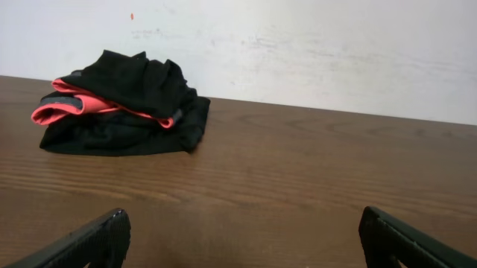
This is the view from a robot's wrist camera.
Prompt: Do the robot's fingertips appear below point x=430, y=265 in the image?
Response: Nope

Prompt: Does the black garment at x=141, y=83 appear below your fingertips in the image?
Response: Nope

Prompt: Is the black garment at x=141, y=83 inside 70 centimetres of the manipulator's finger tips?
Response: Yep

